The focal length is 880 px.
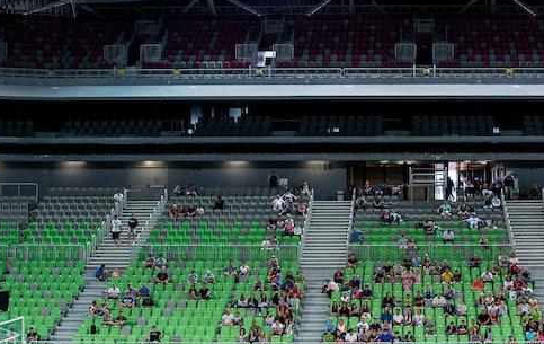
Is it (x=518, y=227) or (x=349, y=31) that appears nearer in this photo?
(x=518, y=227)

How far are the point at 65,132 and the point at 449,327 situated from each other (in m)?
28.0

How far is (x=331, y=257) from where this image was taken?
4088 centimetres

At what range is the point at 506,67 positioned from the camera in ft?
158

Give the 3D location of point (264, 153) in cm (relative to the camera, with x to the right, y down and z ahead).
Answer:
(-36, -101, 5059)

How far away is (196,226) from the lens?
44.6m

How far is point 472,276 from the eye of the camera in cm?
3724

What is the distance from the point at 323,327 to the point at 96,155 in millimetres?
21997

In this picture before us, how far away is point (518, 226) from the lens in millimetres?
42767

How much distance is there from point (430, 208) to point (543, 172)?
9.12m

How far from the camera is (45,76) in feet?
168

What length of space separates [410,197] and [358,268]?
12316mm

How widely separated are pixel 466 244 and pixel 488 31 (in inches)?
658

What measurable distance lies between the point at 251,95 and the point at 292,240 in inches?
407

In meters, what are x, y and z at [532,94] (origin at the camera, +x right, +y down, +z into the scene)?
(14.05, -4.24, 46.23)

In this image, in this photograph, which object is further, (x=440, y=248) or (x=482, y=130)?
(x=482, y=130)

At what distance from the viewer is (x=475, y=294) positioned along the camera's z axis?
117 ft

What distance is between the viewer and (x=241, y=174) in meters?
52.0

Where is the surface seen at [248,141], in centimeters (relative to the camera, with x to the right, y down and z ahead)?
(-122, -170, 5018)

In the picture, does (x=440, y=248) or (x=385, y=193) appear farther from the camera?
(x=385, y=193)

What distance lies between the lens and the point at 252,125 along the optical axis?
2016 inches
